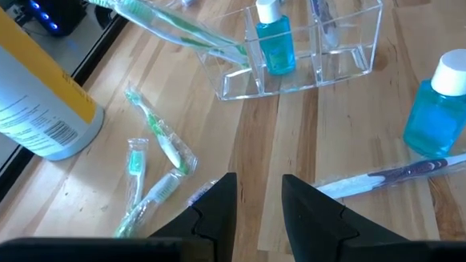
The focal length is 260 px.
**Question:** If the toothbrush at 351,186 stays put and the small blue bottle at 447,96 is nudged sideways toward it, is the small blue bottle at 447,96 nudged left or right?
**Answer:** left

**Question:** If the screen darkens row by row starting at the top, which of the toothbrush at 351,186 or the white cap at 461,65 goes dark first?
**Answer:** the white cap

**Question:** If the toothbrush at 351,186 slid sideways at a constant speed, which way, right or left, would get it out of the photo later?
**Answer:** left

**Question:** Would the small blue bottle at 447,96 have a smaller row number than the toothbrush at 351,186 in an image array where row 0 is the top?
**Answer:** yes

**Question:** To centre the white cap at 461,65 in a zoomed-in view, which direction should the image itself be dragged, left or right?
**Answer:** left

